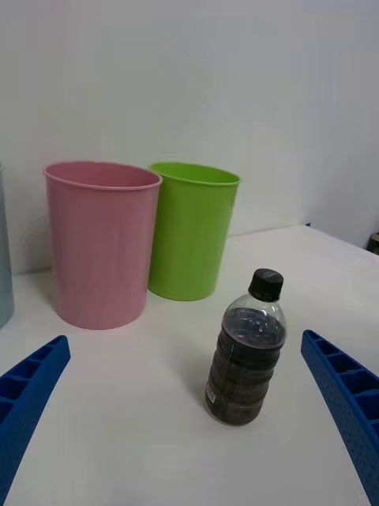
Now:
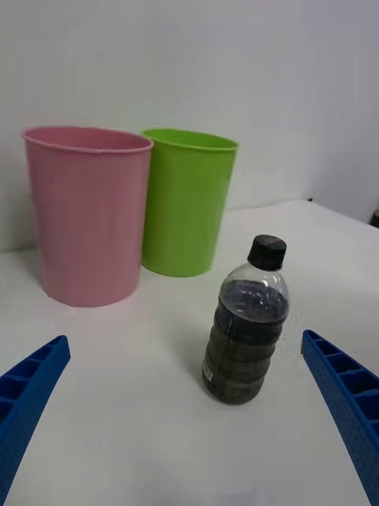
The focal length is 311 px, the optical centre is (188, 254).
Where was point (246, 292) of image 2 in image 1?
[247, 320]
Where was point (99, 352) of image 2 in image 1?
[108, 373]
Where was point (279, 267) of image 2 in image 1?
[277, 298]
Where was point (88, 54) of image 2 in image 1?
[104, 96]
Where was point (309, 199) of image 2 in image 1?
[307, 224]
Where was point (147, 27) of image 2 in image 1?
[157, 72]
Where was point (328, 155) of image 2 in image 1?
[325, 183]
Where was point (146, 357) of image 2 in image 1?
[152, 379]
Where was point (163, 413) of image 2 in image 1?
[169, 432]
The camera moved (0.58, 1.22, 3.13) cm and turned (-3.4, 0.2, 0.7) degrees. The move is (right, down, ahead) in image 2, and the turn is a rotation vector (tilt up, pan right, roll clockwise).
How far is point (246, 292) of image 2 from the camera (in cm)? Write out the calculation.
In image 1: (247, 320)
Lens distortion: small
Without the rotation = (247, 320) rotated by (3.4, -0.2, -0.7) degrees = (246, 300)
Disparity in y = 300 − 292 = 8 px, too small to triangulate
Depth ≈ 28.3 cm
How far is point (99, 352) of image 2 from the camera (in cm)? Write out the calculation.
In image 1: (108, 373)
Lens distortion: small
Without the rotation = (108, 373) rotated by (3.4, -0.2, -0.7) degrees = (110, 353)
Disparity in x = 110 − 99 = 11 px
Pixels from centre = 110 − 188 = -78 px
Depth = (focal length × move right − pixels from centre × move ahead) / disparity = (311 × 0.58 − (-78) × 3.13) / 11 = (180.38 − (-244.14)) / 11 = 424.52 / 11 = 38.6 cm
